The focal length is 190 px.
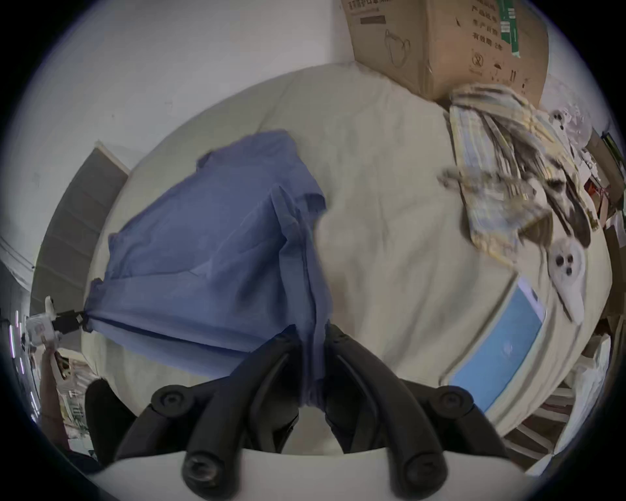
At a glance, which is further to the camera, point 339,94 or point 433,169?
point 339,94

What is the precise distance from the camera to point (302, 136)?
0.28m

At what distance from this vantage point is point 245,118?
392mm

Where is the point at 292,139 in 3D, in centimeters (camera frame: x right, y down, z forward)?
(-3.5, -19.1, 28.0)

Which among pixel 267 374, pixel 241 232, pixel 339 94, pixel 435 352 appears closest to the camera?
pixel 267 374

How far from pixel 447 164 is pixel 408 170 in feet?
0.22

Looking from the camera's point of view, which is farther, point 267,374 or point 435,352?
point 435,352

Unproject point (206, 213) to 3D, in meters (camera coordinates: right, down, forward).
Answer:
(-0.172, -0.061, 0.265)

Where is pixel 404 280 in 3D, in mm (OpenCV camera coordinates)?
(86, 28, 159)

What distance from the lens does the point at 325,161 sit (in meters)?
0.24

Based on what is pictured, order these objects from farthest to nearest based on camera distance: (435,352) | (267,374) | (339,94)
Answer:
1. (339,94)
2. (435,352)
3. (267,374)

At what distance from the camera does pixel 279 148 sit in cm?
27.9

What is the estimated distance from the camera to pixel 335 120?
0.930ft

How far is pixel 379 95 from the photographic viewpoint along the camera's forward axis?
30.7cm

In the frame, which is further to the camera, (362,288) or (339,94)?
(339,94)

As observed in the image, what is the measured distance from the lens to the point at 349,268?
176mm

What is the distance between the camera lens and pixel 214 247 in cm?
23.7

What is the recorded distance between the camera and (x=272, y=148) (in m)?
0.28

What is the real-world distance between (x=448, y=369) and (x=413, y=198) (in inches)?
7.26

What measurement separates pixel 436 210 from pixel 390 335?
14.4cm

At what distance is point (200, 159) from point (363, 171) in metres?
0.36

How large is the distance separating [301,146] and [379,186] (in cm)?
14.6

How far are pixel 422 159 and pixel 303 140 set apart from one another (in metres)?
0.19
